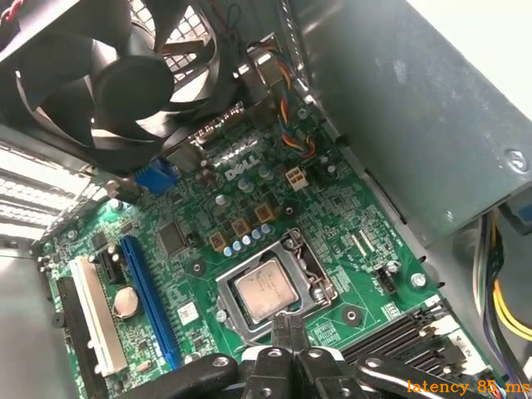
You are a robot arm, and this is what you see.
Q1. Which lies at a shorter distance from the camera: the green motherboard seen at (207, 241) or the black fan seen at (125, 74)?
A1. black fan

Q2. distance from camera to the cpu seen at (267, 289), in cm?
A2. 20.5

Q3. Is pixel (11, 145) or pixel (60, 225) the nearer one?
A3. pixel (11, 145)

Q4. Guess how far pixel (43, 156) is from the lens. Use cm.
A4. 20.0

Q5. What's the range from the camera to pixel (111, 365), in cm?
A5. 21.3

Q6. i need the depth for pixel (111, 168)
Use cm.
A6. 18.4

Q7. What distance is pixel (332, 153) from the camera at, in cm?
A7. 21.9

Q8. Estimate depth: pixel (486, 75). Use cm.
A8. 6.6

